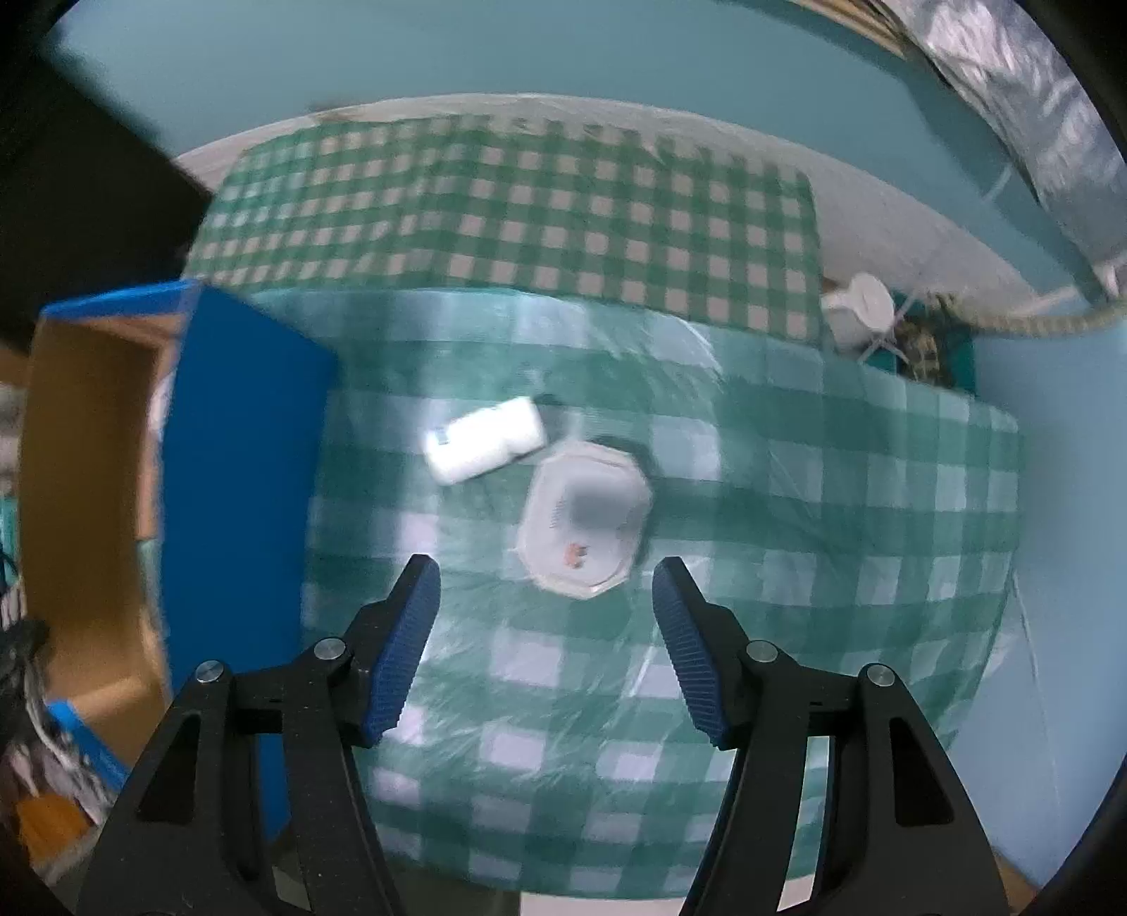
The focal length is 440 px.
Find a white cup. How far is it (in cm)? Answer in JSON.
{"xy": [858, 310], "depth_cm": 63.1}
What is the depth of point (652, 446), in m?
0.206
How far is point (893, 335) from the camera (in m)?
0.743
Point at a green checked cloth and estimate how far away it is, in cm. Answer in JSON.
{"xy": [634, 704], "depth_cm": 19.9}
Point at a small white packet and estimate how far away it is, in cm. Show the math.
Pixel: (487, 440)
Edge pixels: (426, 462), (541, 419)
Span in pixels = √((541 - 426)² + (462 - 419)²) = 123 px
Physical span ≈ 5.3 cm
Distance from the camera = focal length × physical span / span in pixels = 440 × 5.3 / 123 = 19.0 cm
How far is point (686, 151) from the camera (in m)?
0.538
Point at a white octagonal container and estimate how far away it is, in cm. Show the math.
Pixel: (584, 521)
Edge pixels: (562, 594), (605, 445)
Span in pixels = √((605 - 562)² + (594 - 445)²) = 155 px
Physical span ≈ 6.8 cm
Distance from the camera = focal length × physical span / span in pixels = 440 × 6.8 / 155 = 19.3 cm
